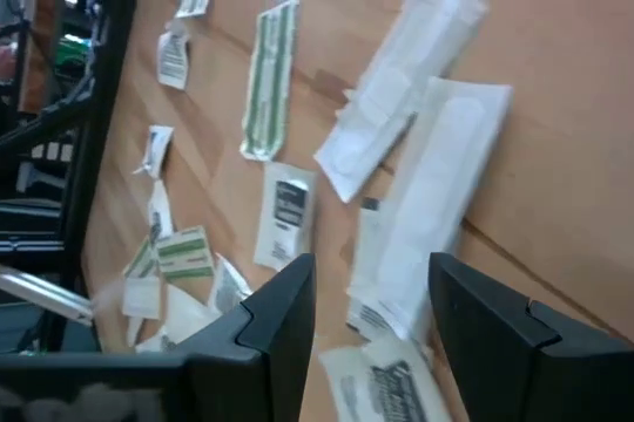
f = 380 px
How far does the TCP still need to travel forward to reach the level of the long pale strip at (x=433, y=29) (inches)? 2.3 inches
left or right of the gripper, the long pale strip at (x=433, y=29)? right
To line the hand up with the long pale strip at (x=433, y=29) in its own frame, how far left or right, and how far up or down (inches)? right: 0.9 inches / up: 2.7 inches
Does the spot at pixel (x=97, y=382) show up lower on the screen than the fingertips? yes
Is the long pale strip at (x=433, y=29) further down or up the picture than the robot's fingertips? up
